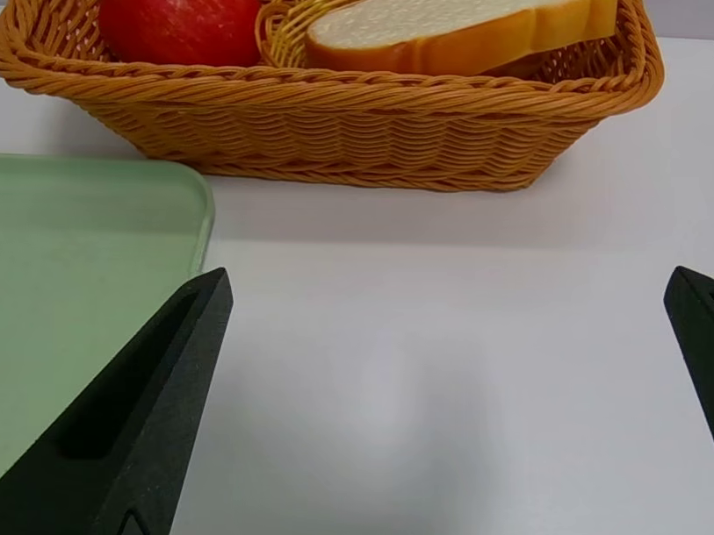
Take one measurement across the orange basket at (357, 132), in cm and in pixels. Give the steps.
Actual size ≈ 26.8 cm
Edge pixels: (25, 91), (659, 91)
Apparent size = 659 - 25 = 634 px
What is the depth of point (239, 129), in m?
0.280
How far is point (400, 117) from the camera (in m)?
0.255
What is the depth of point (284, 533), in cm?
21.9
